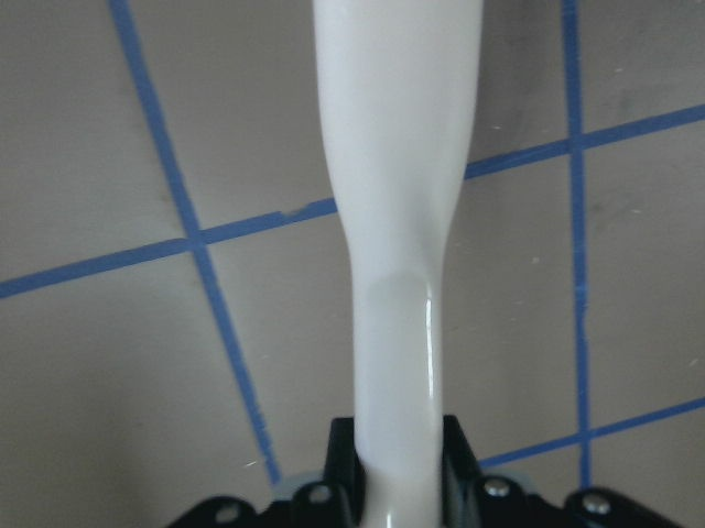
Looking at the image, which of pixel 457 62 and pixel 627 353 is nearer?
pixel 457 62

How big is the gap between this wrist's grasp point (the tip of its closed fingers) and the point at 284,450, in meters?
0.243

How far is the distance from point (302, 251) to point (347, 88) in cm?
21.7

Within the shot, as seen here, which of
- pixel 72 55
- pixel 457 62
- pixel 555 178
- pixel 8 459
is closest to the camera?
pixel 457 62

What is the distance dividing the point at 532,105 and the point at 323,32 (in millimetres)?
232

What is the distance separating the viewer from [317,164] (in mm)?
305

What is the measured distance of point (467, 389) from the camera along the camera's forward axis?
1.257ft

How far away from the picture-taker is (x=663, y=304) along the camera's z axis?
1.242ft

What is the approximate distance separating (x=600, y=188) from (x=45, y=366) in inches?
14.99

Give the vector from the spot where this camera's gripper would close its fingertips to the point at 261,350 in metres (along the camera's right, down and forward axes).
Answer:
(-0.075, 0.000, 0.187)

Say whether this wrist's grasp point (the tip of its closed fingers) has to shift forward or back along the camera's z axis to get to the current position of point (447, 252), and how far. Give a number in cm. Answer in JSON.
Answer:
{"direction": "forward", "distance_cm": 17.8}

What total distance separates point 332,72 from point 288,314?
24.2 centimetres

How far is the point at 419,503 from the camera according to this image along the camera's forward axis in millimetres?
126

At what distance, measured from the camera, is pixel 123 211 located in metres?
0.300

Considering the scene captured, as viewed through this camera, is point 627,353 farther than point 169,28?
Yes

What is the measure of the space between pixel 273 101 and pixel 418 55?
197 millimetres

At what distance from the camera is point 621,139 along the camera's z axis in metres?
0.326

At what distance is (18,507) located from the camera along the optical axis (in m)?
0.368

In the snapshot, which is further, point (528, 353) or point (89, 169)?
point (528, 353)

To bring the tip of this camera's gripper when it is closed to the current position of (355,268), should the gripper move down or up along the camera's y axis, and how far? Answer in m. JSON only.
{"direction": "up", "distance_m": 0.057}

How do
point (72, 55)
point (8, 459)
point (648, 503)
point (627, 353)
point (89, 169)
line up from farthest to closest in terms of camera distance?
point (648, 503) > point (627, 353) > point (8, 459) > point (89, 169) > point (72, 55)

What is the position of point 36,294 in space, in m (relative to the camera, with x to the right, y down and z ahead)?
(-0.194, 0.017, 0.312)

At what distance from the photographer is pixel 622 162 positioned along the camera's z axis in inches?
13.06

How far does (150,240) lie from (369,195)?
230 millimetres

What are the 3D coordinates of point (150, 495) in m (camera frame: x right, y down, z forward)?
(-0.151, 0.171, 0.379)

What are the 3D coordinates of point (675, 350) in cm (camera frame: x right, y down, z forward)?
(25.0, 6.6, 39.6)

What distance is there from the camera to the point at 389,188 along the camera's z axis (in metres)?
0.115
